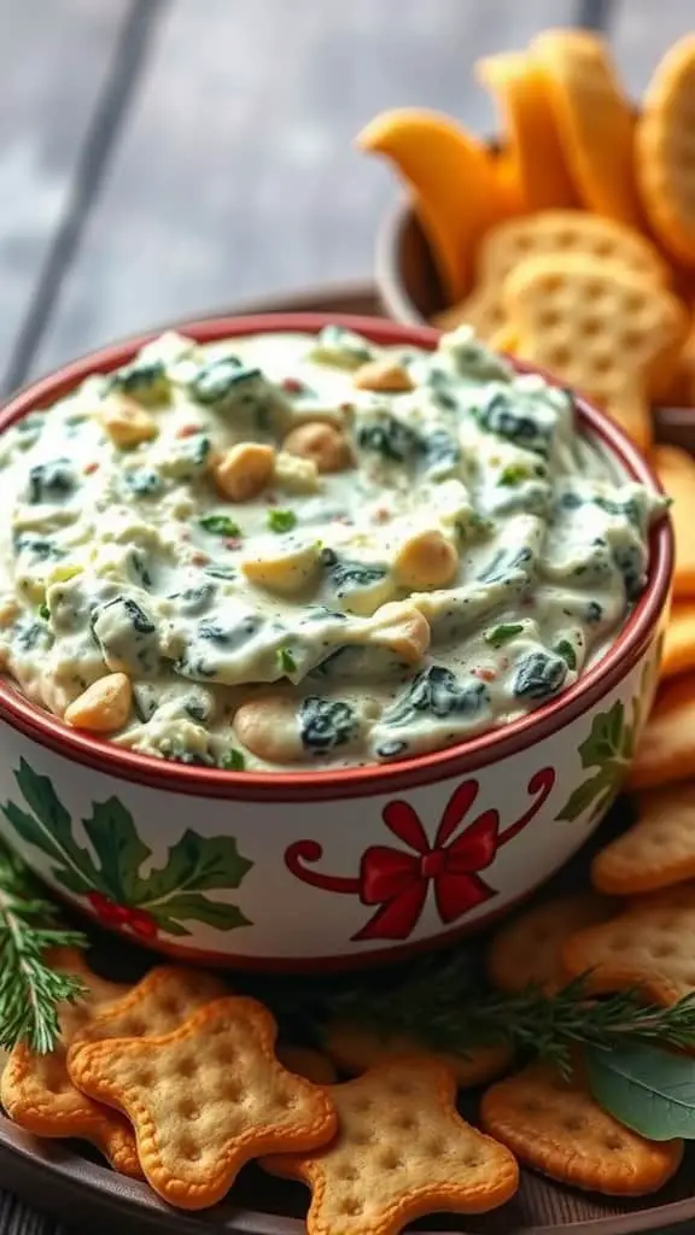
From where this photo was taken, how far away is the surface at <397, 650>? Reply in plain English. Close to 56.8 centimetres.
Camera-to-scalloped cracker near <206, 1098> range? Reply in plain English. I'd estimate 57.1 centimetres.
What is the depth separation between the surface at <175, 753> and the surface at <632, 398>, the farther of the two? Reply in plain English. About 16.6 centimetres.
Tell me the distance between the camera and the spinach piece in dip near <437, 698>. Reply in plain English. Roughly 56.7 centimetres from the viewpoint.
From the camera, how far is the surface at <416, 485>? Reply in plain English. Around 61.8 centimetres.
Find the distance between the spinach piece in dip near <437, 698> and the scalloped cracker near <206, 1098>. Reply in plain English. Somewhere around 10.0 centimetres.
Distance between the surface at <175, 753> and the surface at <397, 650> please
Reply in plain English. About 5.2 centimetres, straight-line.
